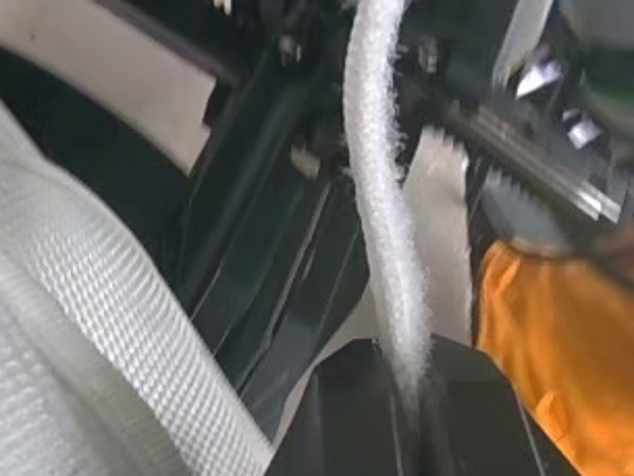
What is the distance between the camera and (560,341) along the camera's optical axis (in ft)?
3.031

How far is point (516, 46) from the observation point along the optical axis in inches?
5.13

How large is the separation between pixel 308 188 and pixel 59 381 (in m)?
0.064

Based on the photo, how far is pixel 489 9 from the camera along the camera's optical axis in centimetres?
12.9

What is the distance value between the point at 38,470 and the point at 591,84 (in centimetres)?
24.0

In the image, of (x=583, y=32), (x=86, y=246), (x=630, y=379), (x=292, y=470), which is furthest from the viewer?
(x=630, y=379)

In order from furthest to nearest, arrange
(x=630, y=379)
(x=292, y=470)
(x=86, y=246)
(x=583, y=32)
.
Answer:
(x=630, y=379) > (x=583, y=32) > (x=86, y=246) > (x=292, y=470)

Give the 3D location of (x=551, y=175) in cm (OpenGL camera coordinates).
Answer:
(3.8, 1.0, -13.5)

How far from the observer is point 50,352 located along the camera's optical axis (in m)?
0.083

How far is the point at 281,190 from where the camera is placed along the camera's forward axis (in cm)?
13.4

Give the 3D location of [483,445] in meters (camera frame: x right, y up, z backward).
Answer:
(0.014, -0.017, -0.067)

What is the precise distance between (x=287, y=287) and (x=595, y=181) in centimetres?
5.3

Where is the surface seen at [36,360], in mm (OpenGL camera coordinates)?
(-28, -12, -80)

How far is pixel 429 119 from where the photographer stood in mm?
131

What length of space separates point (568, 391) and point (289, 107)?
85.0 centimetres

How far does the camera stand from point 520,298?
3.119ft

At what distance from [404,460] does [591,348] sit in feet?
2.979

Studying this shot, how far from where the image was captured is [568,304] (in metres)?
0.942

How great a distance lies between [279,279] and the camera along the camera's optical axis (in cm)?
13.3

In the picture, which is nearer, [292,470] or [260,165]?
[292,470]

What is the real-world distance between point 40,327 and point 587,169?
9.2 centimetres

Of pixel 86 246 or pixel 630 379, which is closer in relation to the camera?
pixel 86 246
